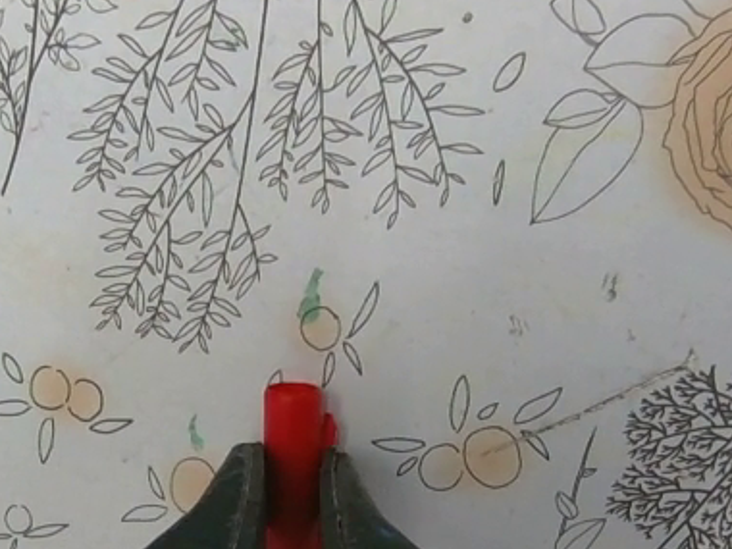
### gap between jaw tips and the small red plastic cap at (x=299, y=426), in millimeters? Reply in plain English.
Approximately 10 millimeters.

